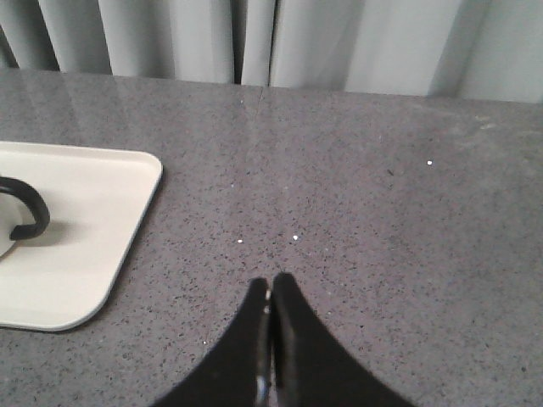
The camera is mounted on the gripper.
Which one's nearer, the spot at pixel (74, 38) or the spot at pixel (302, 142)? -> the spot at pixel (302, 142)
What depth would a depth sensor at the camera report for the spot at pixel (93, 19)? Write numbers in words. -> sixty-two centimetres
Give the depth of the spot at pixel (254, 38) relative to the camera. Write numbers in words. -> fifty-eight centimetres
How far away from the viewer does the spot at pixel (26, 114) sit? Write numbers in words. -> fifty-four centimetres
